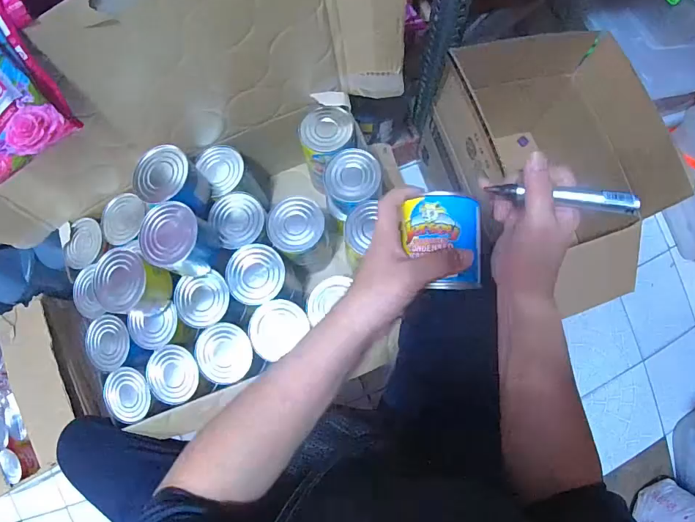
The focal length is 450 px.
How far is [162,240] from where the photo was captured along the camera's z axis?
46.5cm

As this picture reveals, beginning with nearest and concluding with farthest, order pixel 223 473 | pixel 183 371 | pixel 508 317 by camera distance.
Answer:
pixel 223 473, pixel 508 317, pixel 183 371

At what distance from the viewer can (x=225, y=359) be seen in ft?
1.71

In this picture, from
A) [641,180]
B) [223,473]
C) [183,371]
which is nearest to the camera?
[223,473]

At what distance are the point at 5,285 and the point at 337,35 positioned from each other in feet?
2.44

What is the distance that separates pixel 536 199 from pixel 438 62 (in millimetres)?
382

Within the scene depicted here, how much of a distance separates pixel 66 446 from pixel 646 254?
1.19 meters

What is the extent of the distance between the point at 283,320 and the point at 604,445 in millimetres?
774

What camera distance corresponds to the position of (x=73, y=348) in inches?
28.29

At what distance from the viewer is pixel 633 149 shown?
63.0cm

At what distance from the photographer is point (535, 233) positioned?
319mm

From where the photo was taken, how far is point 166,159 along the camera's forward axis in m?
0.48

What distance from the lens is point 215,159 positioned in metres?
0.55

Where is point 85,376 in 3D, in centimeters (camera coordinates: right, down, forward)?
(-48.6, 20.0, 70.6)

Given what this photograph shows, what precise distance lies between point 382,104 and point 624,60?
0.41 meters

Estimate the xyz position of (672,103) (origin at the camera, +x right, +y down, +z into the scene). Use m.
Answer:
(0.656, -0.344, 0.699)

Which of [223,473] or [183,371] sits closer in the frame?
[223,473]

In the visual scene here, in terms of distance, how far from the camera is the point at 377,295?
356 millimetres

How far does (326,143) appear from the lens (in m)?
0.57

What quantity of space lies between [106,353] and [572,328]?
2.850ft

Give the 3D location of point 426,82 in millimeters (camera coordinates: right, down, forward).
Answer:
(126, -293, 685)

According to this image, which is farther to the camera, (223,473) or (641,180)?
(641,180)

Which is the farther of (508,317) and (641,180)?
(641,180)
